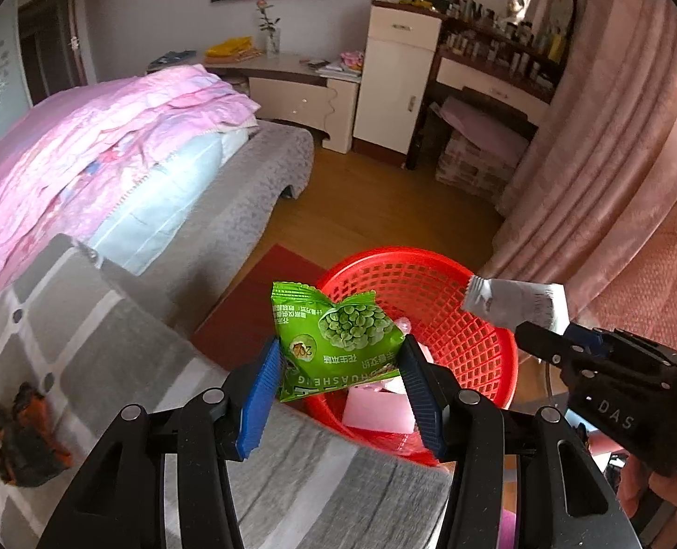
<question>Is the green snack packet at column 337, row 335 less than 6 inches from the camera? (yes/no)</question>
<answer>yes</answer>
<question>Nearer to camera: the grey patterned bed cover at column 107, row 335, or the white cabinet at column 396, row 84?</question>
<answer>That would be the grey patterned bed cover.</answer>
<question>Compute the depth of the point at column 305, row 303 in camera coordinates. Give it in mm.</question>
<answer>Approximately 119 millimetres.</answer>
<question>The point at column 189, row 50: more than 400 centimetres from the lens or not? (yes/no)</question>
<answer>no</answer>
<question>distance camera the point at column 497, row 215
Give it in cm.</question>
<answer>Its depth is about 120 centimetres.</answer>
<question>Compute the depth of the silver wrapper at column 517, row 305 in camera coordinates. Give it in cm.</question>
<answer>The depth is 16 centimetres.</answer>
